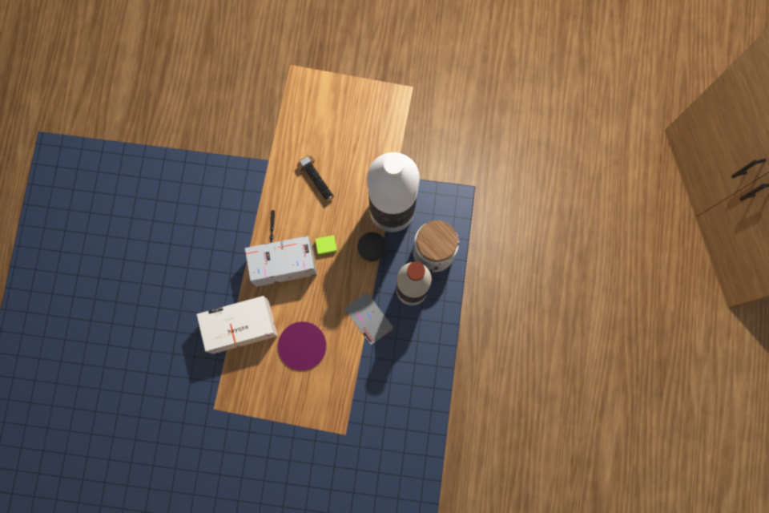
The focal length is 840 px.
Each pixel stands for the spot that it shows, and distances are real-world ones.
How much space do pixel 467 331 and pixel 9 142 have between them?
1473 millimetres

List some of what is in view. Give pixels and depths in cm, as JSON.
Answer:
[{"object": "bottle", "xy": [412, 283], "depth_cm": 142.2}, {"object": "jar", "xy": [436, 245], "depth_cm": 150.7}]

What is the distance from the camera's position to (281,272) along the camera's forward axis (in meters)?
1.538

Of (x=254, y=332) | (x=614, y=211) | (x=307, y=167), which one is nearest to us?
(x=254, y=332)

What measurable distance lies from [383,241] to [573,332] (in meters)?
1.018

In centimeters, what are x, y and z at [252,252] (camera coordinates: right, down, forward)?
(-24.3, -0.7, 154.5)

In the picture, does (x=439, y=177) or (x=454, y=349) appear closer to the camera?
(x=454, y=349)

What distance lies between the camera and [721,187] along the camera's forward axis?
7.374 feet

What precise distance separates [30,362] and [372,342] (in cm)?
64.8

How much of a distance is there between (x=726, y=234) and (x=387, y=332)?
1181mm

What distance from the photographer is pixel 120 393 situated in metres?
1.575

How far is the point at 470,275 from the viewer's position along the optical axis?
2433 mm

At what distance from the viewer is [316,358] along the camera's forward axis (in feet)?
5.189

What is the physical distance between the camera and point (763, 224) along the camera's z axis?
6.821 feet

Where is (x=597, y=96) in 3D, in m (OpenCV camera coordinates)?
(0.641, -0.482, 2.528)

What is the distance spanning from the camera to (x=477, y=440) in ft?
7.710

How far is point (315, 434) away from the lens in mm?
1561

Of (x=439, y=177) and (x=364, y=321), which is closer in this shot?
(x=364, y=321)
